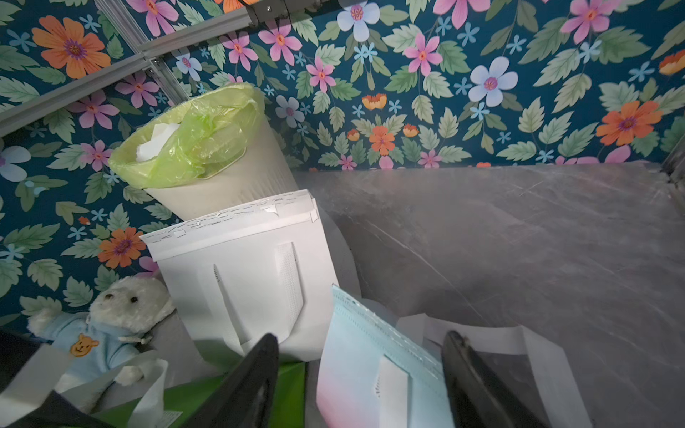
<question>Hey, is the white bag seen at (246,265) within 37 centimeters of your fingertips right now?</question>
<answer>Yes.</answer>
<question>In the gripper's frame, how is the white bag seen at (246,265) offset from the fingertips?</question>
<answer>Left 14.3 centimeters, down 11.4 centimeters, forward 18.6 centimeters.</answer>
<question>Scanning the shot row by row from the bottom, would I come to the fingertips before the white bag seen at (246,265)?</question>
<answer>Yes.</answer>
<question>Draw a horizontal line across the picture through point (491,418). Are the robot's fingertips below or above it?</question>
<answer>Above.</answer>
